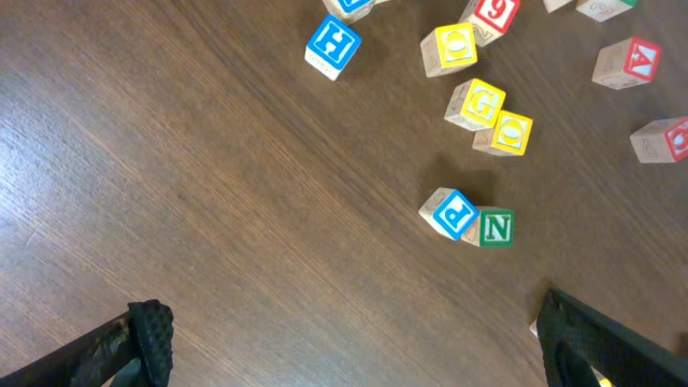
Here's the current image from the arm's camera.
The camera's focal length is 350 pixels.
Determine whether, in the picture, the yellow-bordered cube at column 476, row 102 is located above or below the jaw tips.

above

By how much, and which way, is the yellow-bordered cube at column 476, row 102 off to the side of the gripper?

10.4 cm right

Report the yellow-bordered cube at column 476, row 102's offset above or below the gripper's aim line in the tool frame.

1.7 cm up

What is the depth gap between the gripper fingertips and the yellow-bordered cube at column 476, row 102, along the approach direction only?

20.6 cm

